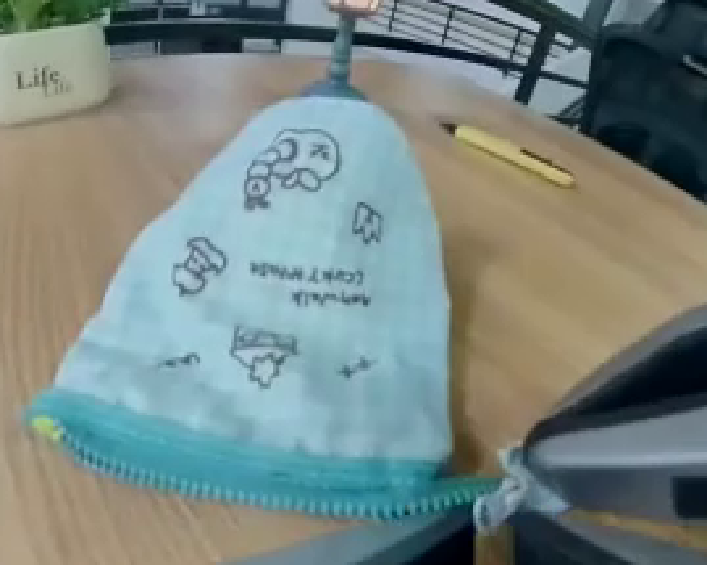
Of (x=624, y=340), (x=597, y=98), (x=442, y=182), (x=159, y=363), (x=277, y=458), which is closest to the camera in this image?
(x=277, y=458)

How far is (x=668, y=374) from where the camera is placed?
108 mm

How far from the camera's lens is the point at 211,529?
4.39 inches

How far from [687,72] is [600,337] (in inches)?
36.72

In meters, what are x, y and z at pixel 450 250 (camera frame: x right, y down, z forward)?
(0.060, -0.021, 0.246)

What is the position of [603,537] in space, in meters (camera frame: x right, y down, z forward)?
(0.052, 0.059, 0.066)

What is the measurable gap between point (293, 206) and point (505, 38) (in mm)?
6376

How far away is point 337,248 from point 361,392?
0.061m

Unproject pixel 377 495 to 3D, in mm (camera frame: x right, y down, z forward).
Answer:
(4, 70, 124)

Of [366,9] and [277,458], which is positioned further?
[366,9]

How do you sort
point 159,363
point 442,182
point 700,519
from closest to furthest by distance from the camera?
point 700,519 < point 159,363 < point 442,182

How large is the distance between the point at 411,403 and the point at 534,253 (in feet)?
0.575

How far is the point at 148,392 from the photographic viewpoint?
0.439ft

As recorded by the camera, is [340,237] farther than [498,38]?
No

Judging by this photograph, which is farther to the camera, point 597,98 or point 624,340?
point 597,98

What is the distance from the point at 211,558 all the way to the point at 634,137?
1.188m

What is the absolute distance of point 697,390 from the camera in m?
0.103

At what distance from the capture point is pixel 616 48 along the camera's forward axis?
29.67 inches

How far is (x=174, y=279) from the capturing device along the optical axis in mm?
163

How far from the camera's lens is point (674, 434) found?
0.076m

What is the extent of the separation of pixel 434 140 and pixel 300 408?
0.361 m

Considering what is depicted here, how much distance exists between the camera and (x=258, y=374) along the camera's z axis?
0.462 feet

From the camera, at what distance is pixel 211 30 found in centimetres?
66.2
